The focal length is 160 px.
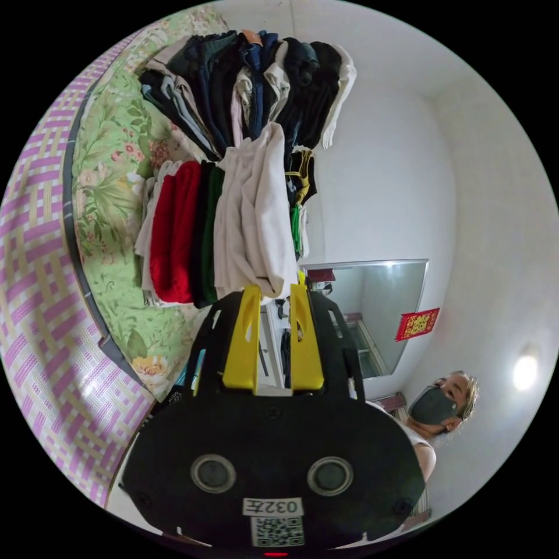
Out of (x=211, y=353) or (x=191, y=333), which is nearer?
(x=211, y=353)

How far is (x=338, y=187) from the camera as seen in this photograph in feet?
4.398

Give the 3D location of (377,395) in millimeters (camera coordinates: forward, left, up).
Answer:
(2224, -1746, -1981)

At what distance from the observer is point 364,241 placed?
1476mm

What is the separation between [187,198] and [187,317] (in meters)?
0.241

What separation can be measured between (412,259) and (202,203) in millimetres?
1968

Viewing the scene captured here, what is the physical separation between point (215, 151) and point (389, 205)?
160.9cm

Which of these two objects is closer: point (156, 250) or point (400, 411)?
point (156, 250)

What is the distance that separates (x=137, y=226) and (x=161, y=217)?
57mm

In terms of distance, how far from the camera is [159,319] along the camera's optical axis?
0.782 ft

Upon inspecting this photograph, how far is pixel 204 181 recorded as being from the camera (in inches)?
8.58

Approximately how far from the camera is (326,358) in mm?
70

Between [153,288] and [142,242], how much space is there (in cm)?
7.4

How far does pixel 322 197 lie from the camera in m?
1.408

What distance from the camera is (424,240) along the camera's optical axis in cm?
131.0

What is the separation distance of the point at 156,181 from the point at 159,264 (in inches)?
6.45

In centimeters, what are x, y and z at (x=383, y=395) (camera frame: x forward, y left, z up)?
(220.5, -186.7, -198.7)

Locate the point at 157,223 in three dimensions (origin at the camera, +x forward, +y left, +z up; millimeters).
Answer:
(192, 183, 91)

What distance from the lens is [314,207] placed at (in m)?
1.459

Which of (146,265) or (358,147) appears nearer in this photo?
(146,265)

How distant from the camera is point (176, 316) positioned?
0.284 m

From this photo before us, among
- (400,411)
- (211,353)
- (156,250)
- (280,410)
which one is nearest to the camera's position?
(280,410)

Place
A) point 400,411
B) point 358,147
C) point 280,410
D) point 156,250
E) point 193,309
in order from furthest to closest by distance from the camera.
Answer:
point 400,411, point 358,147, point 193,309, point 156,250, point 280,410
